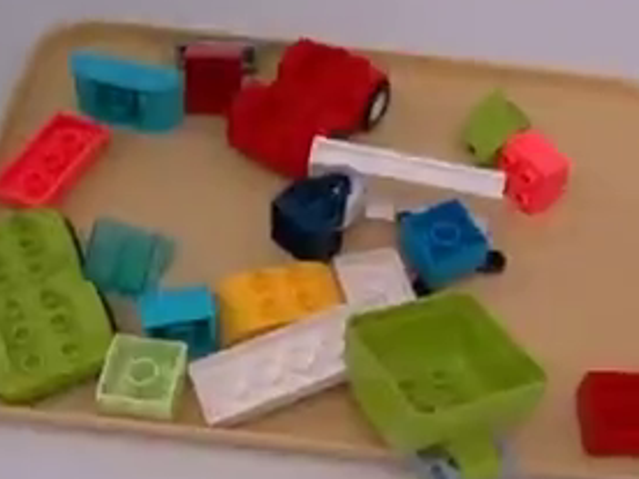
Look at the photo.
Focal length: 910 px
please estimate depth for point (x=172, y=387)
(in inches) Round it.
15 in
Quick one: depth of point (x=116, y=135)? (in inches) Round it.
20 in
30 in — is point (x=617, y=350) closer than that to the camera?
yep
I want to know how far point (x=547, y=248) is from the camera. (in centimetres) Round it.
47 cm
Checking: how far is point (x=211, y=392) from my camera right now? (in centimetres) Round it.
39 cm
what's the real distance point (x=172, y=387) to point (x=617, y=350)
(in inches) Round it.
8 in
